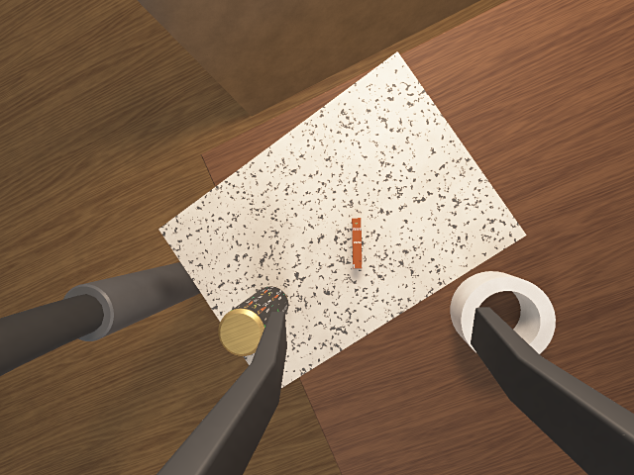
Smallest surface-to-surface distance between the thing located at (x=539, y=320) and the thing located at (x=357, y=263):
13 cm
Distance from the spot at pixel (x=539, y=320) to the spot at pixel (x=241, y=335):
36 cm
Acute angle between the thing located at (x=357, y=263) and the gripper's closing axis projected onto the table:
90°
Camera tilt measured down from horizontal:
83°
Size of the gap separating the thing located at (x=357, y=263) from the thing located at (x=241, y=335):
11 cm
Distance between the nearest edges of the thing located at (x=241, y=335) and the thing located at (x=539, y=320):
23 cm
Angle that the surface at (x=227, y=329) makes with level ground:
1°
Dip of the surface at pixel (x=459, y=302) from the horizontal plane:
90°
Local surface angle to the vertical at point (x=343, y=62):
0°
